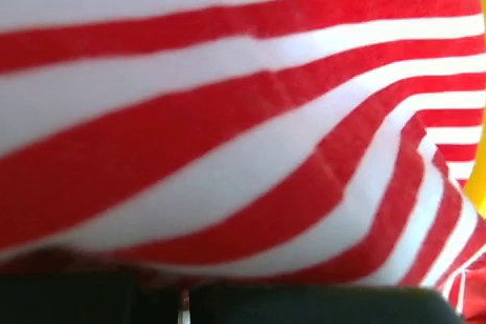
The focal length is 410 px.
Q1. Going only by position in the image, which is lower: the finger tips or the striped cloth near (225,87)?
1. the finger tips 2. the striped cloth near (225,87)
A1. 1.

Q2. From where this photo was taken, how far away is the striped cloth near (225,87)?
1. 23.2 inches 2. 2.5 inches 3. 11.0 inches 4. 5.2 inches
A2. 2.

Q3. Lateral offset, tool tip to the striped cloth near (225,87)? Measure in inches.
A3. 0.3 inches right

